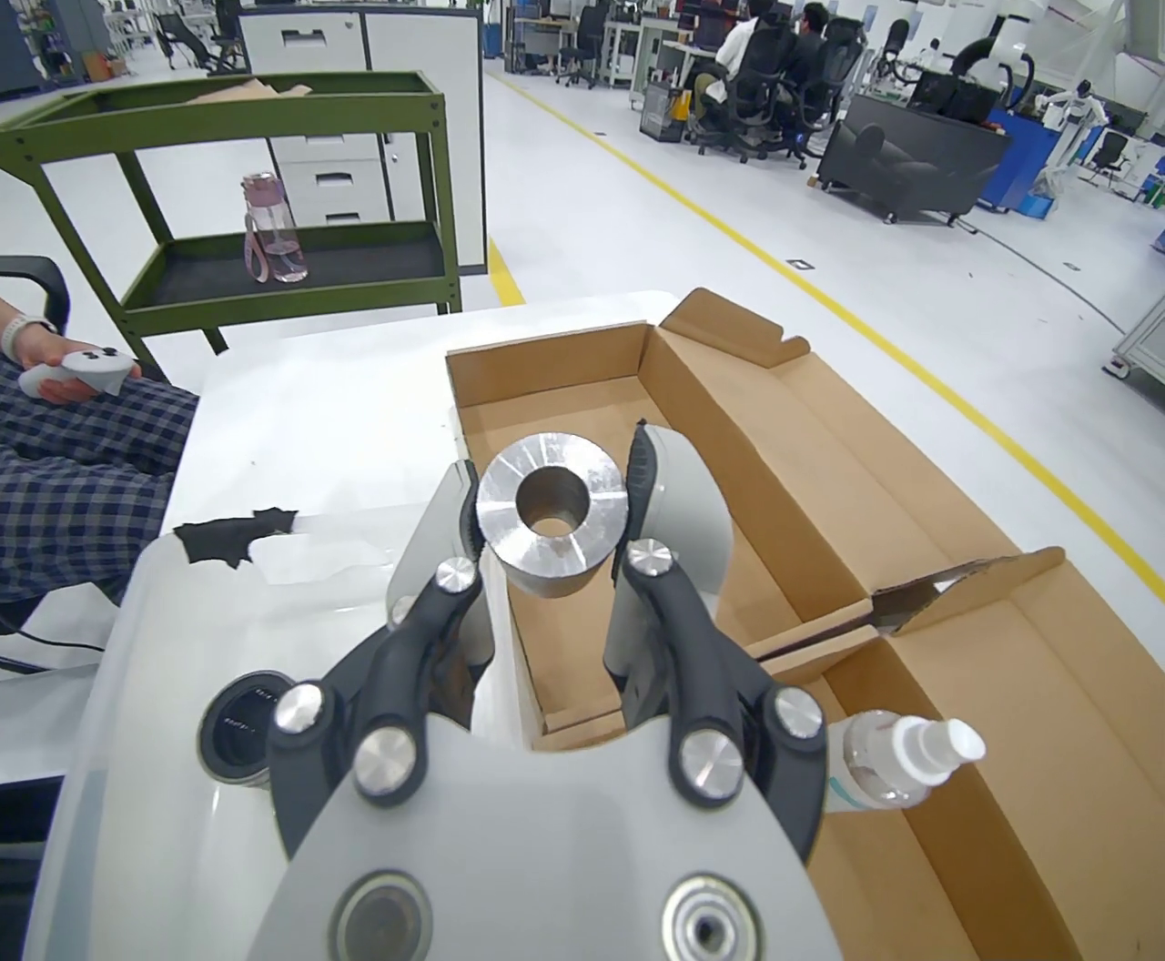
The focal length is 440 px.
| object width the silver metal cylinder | 3.7 cm. |
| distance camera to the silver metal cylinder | 10.9 cm. |
